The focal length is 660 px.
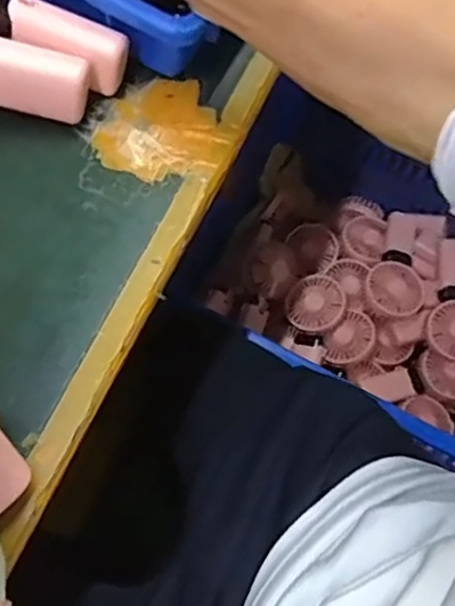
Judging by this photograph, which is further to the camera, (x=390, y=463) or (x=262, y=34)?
(x=390, y=463)

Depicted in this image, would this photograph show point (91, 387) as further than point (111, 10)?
No

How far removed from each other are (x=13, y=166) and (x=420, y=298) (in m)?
0.74

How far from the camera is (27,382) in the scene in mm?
390

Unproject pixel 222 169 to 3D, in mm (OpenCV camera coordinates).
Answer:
(-5, -90, 456)

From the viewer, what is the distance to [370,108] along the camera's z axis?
39.3 centimetres

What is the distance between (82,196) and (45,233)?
0.118ft

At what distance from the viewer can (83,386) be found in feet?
1.27

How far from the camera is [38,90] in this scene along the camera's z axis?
434 mm

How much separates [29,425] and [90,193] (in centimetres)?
16.0

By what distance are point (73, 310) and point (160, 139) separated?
13.7 centimetres

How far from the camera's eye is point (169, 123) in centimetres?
46.3

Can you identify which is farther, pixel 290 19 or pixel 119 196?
pixel 119 196

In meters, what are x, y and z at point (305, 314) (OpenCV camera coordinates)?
(0.110, 0.018, 1.007)

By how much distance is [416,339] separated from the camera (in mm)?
1057

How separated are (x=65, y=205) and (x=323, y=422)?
0.29m

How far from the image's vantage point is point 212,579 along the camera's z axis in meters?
0.50

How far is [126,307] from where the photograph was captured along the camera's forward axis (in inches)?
16.18

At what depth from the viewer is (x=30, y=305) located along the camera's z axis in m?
0.40

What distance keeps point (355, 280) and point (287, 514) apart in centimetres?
60.1

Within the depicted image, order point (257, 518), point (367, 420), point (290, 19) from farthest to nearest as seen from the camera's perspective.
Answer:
point (367, 420) → point (257, 518) → point (290, 19)

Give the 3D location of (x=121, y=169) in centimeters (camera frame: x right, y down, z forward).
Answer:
(-7.3, -9.1, 44.8)

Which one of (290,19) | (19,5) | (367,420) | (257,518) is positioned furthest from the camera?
(367,420)
